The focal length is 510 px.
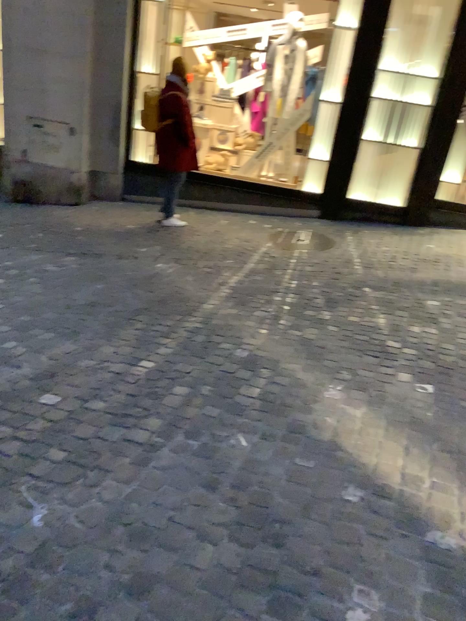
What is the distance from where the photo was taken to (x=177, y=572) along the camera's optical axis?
5.08 ft

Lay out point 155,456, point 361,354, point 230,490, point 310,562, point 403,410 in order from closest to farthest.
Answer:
point 310,562
point 230,490
point 155,456
point 403,410
point 361,354

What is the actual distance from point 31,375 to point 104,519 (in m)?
1.13

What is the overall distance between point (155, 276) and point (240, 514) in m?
2.74

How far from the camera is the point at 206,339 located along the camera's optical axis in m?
3.18

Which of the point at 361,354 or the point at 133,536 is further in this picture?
the point at 361,354

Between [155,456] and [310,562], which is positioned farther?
[155,456]

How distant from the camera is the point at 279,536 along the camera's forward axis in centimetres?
170

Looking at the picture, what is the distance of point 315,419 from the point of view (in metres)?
2.39

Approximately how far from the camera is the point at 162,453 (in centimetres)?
209

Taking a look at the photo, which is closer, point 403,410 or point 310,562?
point 310,562

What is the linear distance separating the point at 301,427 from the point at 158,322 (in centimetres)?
140

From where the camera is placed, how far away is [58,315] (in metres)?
3.39

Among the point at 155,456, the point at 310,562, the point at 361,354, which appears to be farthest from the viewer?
the point at 361,354

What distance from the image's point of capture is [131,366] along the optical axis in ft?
9.20

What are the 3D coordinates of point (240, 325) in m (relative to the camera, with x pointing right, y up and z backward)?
(0.05, -0.14, -3.41)

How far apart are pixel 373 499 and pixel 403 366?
123 centimetres

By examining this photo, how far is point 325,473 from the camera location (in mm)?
2020

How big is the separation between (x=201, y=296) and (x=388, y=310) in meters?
1.41

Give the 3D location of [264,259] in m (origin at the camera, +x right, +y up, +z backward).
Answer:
(0.31, 0.43, -4.98)

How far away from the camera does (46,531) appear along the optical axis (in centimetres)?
167

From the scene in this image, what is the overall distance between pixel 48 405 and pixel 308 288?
244 cm

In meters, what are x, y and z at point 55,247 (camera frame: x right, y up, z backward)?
(-1.70, 0.54, -4.94)
